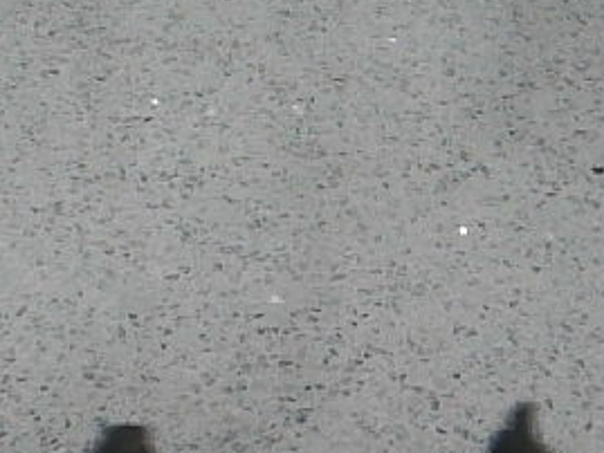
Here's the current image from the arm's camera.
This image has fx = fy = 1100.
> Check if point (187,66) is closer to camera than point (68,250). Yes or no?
no
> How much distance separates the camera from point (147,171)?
It's roughly 34.1 cm from the lens.
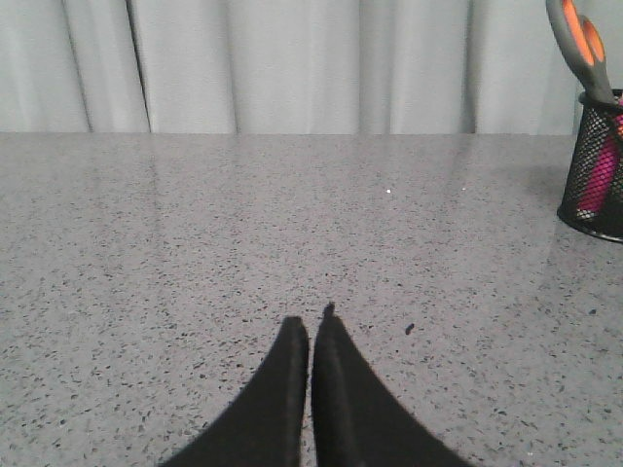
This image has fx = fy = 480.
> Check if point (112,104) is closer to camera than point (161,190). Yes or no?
no
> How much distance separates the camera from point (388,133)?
It's roughly 64.0 cm from the lens.
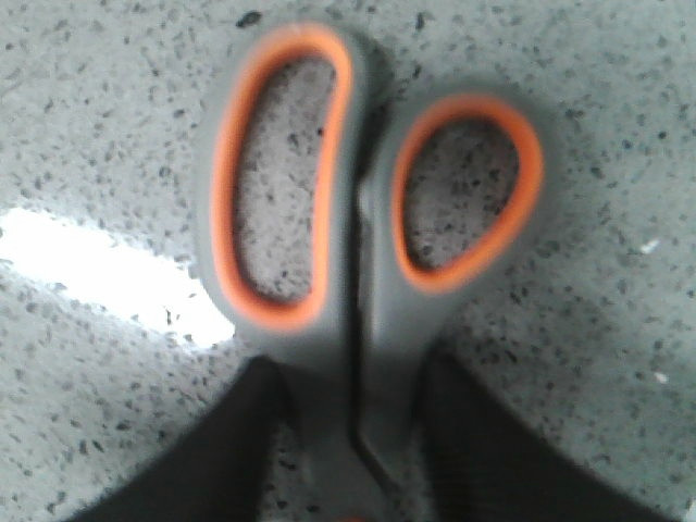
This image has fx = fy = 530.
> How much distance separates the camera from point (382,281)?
It's roughly 11.8 cm from the lens.
